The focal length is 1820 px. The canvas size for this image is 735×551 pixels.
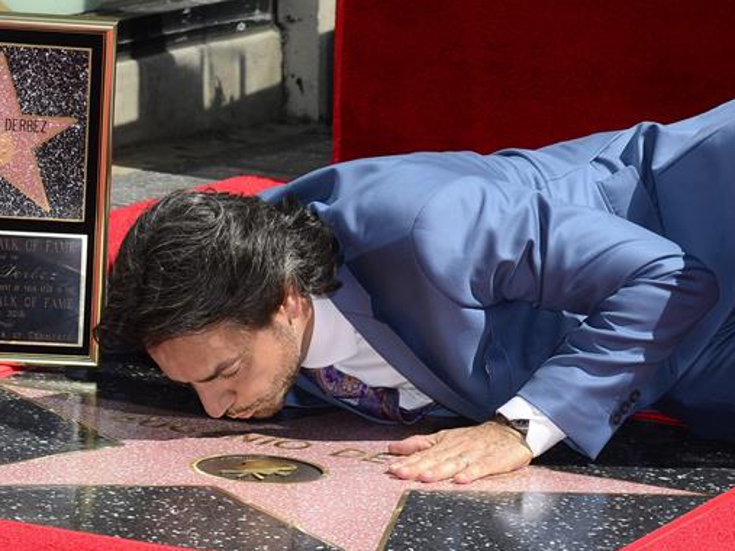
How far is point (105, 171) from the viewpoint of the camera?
144 inches

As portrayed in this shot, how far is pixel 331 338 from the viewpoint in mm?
3261

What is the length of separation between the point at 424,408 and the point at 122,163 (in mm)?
3210

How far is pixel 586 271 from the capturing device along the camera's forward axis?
10.1ft

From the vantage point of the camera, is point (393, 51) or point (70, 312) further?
point (393, 51)

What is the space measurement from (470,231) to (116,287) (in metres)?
0.60

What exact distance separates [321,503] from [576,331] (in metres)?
0.53

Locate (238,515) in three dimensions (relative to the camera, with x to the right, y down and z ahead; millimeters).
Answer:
(-207, 384, 2908)

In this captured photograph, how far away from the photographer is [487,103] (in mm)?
5486

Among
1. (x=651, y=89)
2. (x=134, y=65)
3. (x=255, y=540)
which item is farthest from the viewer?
(x=134, y=65)

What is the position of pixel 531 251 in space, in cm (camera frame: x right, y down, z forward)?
(28, -4, 308)

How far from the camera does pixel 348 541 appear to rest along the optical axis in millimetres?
2806

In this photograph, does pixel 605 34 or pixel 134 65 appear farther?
pixel 134 65

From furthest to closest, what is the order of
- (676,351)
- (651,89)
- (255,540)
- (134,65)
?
(134,65)
(651,89)
(676,351)
(255,540)

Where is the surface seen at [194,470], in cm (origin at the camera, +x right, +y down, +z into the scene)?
(-30, 34, 314)

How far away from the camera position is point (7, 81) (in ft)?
12.0

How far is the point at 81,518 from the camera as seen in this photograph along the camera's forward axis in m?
2.86

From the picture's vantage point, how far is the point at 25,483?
9.97ft

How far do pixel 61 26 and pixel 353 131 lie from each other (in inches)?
85.3

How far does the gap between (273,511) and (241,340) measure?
31 cm

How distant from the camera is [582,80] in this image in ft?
17.5

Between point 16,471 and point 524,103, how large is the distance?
8.87 feet

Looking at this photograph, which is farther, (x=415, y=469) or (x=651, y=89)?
(x=651, y=89)
